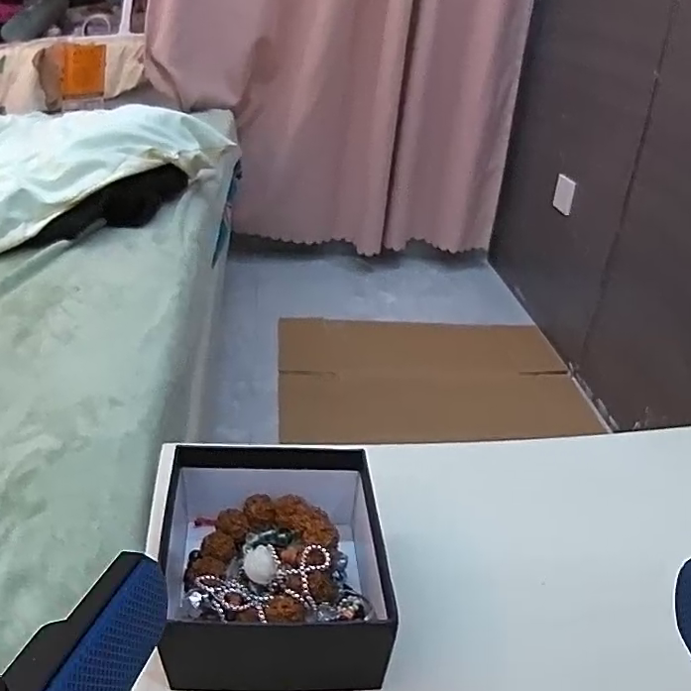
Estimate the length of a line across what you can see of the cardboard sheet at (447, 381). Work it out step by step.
Physical size ≈ 66.3 cm
Endpoints: (280, 381), (573, 381)
Size in pixels = 573 − 280 = 293 px
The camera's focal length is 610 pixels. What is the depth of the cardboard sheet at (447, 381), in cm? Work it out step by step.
Distance = focal length × physical size ÷ size in pixels = 610 × 66.3 ÷ 293 = 138.0 cm
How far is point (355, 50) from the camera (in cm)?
145.4
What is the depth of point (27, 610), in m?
0.260
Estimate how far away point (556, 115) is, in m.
1.468
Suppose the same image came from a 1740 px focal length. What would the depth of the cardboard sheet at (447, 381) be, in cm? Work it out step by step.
Distance = focal length × physical size ÷ size in pixels = 1740 × 66.3 ÷ 293 = 393.7 cm
